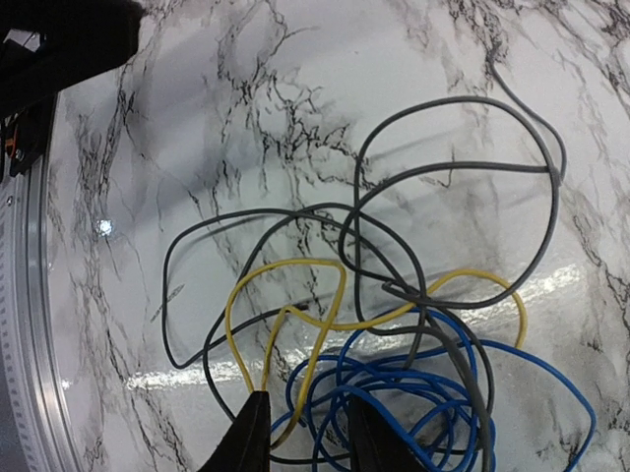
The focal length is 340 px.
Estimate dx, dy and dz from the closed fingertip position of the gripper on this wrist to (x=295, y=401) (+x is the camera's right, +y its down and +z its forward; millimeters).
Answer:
(-5, 14, 28)

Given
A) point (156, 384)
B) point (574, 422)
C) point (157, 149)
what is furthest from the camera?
point (157, 149)

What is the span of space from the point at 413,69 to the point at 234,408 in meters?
0.163

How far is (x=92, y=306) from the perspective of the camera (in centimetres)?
17.1

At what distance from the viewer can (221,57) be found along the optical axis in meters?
0.167

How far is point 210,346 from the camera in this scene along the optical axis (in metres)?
0.139

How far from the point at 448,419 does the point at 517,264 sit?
0.194ft

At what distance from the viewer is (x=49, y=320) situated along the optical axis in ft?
0.625

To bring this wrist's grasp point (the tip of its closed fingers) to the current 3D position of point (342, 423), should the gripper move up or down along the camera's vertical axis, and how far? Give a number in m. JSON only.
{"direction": "down", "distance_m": 0.019}

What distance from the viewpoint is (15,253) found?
0.747 ft

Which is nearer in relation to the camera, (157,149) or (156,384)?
(156,384)

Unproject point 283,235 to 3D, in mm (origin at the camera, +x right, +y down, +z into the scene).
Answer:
(-10, 1, 136)

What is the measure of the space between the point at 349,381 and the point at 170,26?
24.0 centimetres

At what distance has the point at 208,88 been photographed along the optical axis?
0.544 ft

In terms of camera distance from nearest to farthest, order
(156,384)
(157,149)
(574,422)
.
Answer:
(574,422), (156,384), (157,149)

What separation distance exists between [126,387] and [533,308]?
19.3 cm

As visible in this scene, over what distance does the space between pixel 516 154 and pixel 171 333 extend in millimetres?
166

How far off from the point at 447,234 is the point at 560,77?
8.8 cm

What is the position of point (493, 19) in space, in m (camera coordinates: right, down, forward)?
(0.086, -0.099, 0.118)

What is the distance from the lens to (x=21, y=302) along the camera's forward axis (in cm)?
21.2

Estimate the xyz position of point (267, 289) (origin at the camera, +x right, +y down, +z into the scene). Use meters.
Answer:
(-0.016, 0.022, 0.134)

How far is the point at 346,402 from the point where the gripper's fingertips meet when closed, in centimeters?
2.3

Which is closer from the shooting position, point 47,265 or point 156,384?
point 156,384

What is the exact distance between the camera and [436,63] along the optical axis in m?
0.125

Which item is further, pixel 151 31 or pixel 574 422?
pixel 151 31

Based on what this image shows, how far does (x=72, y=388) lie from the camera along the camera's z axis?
17.1 cm

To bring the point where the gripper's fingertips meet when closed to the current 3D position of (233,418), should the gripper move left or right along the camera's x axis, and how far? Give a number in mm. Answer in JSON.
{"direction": "left", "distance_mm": 32}
